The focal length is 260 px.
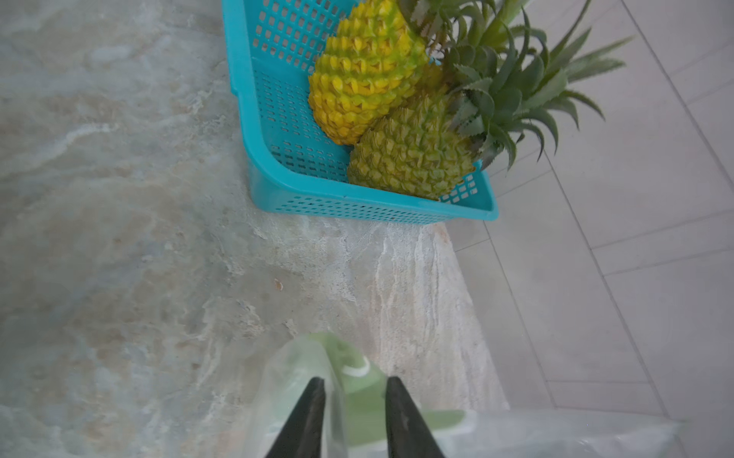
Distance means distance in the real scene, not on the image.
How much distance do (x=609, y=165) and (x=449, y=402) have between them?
1.184 feet

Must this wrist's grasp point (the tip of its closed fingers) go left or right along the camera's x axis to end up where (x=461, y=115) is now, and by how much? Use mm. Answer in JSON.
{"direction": "right", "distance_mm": 90}

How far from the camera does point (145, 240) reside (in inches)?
7.45

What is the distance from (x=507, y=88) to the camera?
20.7 centimetres

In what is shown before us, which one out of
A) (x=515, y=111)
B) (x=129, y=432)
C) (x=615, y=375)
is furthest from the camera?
(x=615, y=375)

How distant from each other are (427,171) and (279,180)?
0.15 metres

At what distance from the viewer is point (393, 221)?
0.35 m

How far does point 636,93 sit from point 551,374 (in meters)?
0.38

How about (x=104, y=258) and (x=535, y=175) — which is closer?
(x=104, y=258)

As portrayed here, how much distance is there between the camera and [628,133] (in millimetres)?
326

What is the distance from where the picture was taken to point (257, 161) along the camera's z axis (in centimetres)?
15.3

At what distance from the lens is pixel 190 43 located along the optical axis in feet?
0.86

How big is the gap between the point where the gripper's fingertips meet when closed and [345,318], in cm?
17.5

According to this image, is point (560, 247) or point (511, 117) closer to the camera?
point (511, 117)

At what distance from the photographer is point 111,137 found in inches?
7.73

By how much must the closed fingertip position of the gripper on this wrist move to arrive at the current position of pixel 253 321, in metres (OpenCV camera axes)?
(-0.087, 0.013, 0.120)

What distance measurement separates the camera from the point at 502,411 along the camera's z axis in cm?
37.8

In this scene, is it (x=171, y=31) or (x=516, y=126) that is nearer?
(x=516, y=126)

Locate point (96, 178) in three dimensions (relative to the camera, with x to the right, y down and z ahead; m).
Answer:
(-0.187, -0.042, 0.183)

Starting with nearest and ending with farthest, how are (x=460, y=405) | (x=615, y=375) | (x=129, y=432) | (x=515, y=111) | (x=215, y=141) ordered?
(x=129, y=432)
(x=515, y=111)
(x=215, y=141)
(x=460, y=405)
(x=615, y=375)

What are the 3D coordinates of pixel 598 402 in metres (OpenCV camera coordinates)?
(0.349, 0.219, 0.368)

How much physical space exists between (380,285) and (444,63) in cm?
23.1

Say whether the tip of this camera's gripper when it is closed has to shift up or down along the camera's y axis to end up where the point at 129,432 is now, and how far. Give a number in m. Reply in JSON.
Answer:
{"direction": "down", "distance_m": 0.059}

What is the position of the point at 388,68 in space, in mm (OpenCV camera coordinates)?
(30, -152, 242)

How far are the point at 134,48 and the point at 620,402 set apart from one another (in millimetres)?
684

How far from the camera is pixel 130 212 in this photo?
189 mm

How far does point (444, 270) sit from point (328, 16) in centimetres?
34.9
